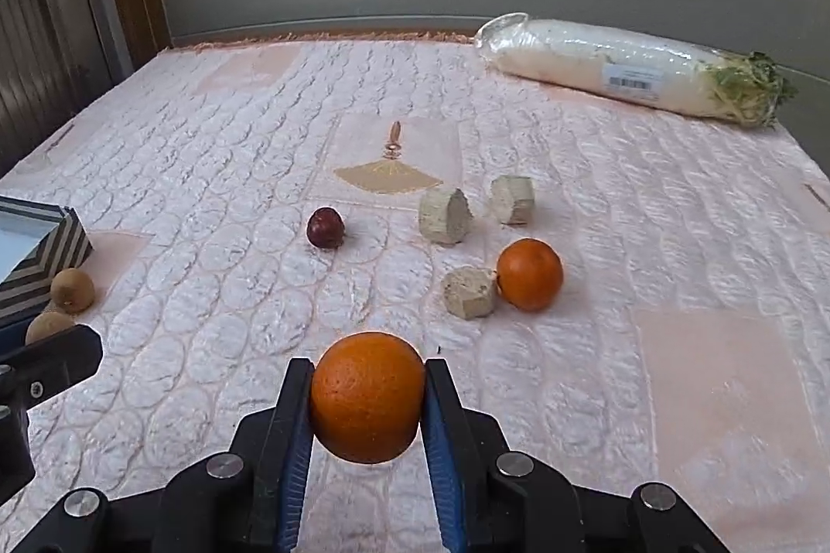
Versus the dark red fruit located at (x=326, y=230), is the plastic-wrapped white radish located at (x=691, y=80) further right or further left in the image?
right
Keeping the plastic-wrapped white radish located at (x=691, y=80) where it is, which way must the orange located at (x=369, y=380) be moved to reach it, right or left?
right
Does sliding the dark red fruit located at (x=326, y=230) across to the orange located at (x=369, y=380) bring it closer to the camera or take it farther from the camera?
closer
